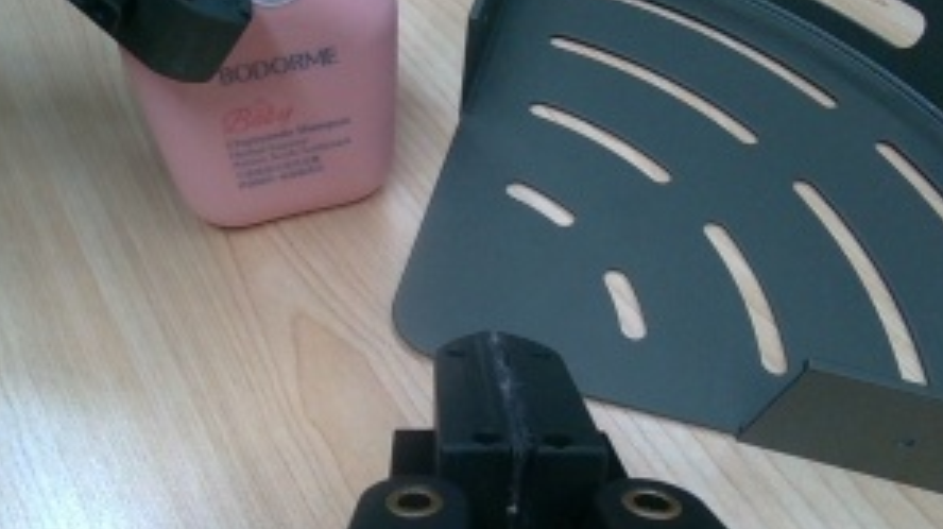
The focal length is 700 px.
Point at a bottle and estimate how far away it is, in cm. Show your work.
Location: (275, 132)
Endpoints: (141, 103), (393, 103)
Size in pixels = 393 − 141 = 252 px
True size ≈ 6.7 cm
Distance from the camera = focal length × true size ÷ size in pixels = 700 × 6.7 ÷ 252 = 18.6 cm
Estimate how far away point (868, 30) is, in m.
0.262
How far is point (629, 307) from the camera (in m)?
0.208
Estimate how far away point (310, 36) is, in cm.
16.8
